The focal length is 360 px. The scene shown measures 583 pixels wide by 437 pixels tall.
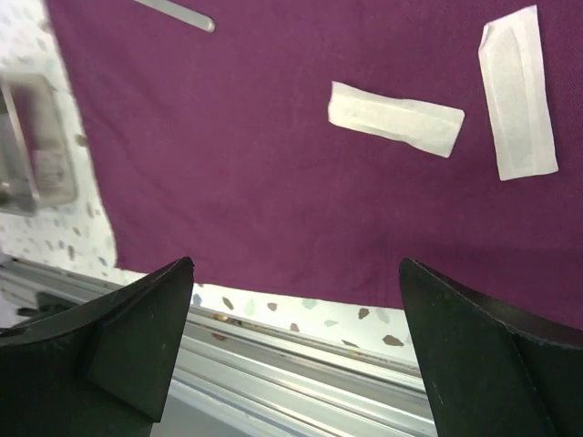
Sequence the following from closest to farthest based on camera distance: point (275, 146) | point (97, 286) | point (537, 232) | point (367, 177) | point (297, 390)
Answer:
point (537, 232)
point (367, 177)
point (275, 146)
point (297, 390)
point (97, 286)

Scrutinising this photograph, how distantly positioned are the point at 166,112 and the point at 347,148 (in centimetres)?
15.6

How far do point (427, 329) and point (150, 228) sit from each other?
0.280 meters

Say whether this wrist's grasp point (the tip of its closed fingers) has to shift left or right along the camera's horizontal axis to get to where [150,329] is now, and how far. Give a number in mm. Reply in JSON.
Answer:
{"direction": "left", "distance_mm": 43}

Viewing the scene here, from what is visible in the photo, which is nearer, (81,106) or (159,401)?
(159,401)

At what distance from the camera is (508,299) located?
0.577 ft

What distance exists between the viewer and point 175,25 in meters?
0.247

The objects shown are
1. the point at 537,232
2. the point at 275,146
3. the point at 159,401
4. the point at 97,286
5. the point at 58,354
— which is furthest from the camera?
the point at 97,286

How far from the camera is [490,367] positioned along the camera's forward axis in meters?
0.080

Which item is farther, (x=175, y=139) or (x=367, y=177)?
(x=175, y=139)

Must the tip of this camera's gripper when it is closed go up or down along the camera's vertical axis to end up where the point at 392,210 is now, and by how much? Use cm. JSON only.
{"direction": "up", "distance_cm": 2.5}

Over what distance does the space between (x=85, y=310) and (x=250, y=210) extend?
0.171 metres

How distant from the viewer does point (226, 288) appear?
11.85 inches

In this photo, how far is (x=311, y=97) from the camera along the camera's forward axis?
206mm

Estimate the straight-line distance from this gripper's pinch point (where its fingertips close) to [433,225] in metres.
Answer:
0.083

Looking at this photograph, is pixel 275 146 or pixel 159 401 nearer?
pixel 159 401

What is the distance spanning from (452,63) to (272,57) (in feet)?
0.337

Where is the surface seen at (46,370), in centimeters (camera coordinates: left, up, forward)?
(4.5, -2.6, 6.3)

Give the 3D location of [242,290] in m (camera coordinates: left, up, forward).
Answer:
(0.045, -0.054, 0.289)

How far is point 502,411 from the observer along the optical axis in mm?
75

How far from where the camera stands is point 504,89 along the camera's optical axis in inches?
6.05

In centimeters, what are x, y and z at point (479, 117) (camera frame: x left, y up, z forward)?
(-8.2, 4.8, 16.2)

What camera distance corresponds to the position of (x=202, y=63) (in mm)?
243

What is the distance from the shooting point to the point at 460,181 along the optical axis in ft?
0.570

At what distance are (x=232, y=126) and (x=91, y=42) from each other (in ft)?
0.560

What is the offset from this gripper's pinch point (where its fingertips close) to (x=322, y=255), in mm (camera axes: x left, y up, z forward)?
(-17, -2, 82)

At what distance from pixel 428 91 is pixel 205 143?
0.524 ft
